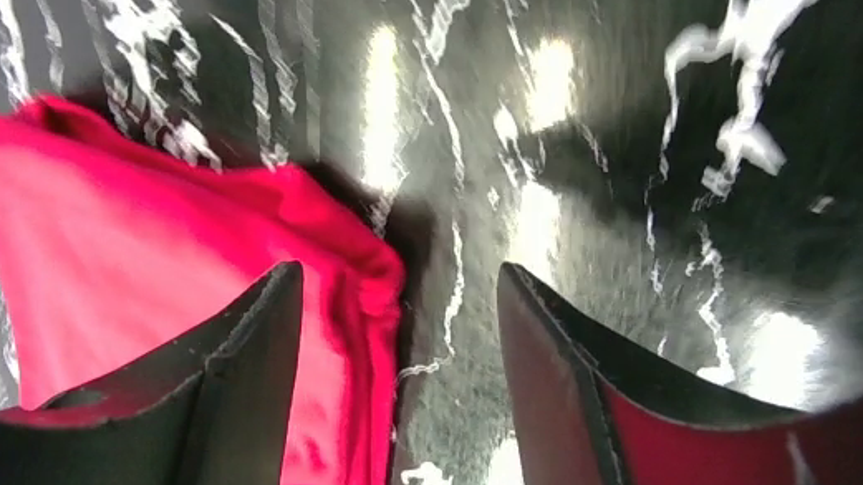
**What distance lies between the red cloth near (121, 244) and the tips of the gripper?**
14.0 cm.

